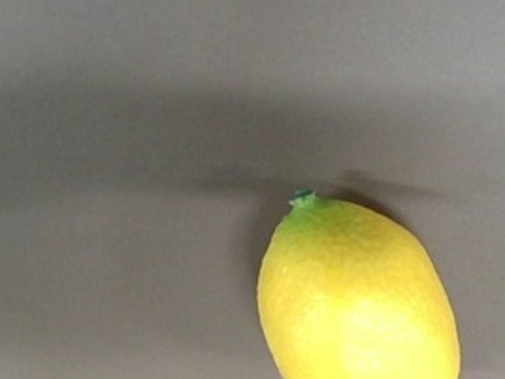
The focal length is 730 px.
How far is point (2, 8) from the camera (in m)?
0.236
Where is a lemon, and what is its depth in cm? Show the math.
Position in the image: (357, 323)
Edge pixels: (269, 348), (437, 276)
Apparent span = sqrt((437 - 269)^2 + (348 - 276)^2) = 183 px
Actual span: about 5.8 cm
Distance = focal length * actual span / apparent span = 730 * 5.8 / 183 = 23.1 cm
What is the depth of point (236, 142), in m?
0.251
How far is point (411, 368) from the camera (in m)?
0.219
